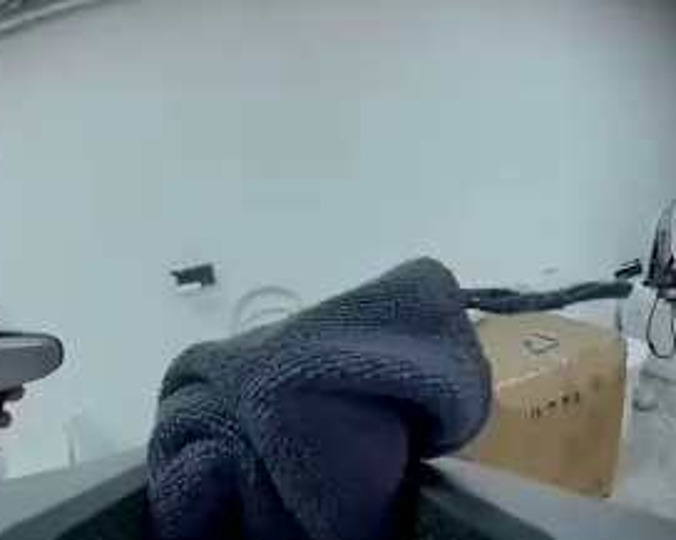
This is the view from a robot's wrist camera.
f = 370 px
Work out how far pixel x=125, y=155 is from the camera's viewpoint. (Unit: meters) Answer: ~1.43 m.
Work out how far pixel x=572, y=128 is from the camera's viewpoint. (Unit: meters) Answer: ~1.92 m.
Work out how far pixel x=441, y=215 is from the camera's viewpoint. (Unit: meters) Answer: ~1.77 m.
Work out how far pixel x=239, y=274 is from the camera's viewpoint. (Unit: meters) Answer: ~1.58 m.
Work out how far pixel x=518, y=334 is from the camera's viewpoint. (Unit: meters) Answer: ~1.31 m.
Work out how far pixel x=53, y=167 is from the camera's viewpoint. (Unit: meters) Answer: ~1.35 m.
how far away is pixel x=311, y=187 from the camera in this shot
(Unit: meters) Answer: ~1.62 m.
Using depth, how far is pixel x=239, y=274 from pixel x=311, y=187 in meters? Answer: ~0.50 m.
